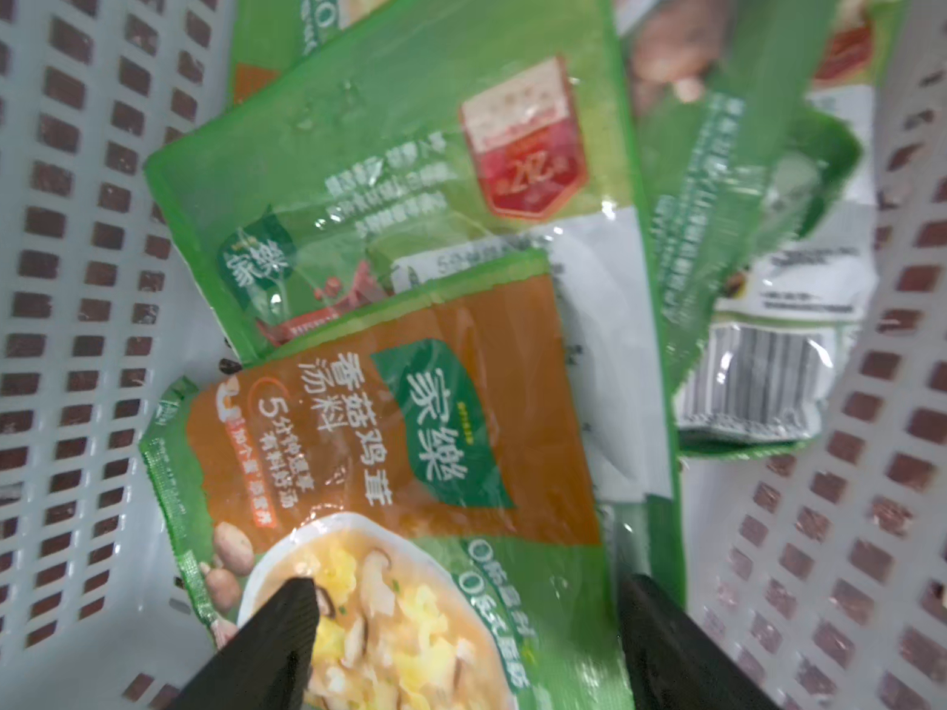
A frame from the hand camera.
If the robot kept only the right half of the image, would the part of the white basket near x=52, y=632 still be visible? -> No.
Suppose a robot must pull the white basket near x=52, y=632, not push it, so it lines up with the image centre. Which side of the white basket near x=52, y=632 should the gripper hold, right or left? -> Right.
